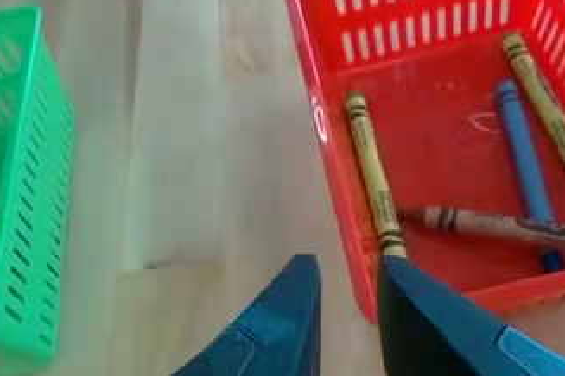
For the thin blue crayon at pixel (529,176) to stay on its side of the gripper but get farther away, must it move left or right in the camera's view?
right
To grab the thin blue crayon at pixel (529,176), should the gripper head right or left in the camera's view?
right
